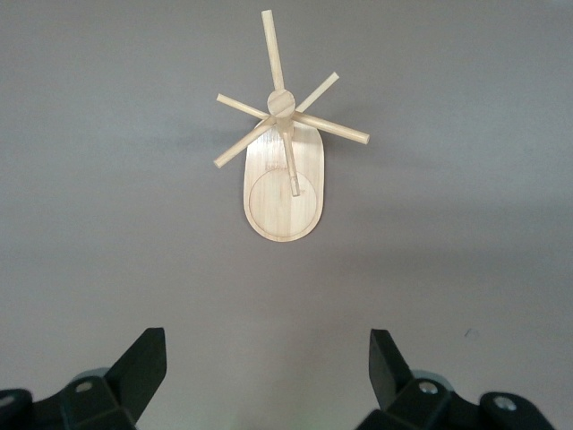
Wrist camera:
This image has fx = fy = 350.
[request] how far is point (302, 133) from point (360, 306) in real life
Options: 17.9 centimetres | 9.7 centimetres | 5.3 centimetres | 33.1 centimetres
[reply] 33.1 centimetres
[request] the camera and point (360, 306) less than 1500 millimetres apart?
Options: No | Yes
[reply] Yes
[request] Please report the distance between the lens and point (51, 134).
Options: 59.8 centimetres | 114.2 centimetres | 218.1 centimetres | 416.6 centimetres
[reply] 59.8 centimetres
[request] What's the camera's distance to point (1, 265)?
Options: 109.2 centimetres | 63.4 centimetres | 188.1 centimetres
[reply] 63.4 centimetres
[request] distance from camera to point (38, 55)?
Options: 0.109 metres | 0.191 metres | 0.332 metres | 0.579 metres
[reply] 0.579 metres
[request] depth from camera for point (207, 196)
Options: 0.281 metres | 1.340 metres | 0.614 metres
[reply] 0.614 metres
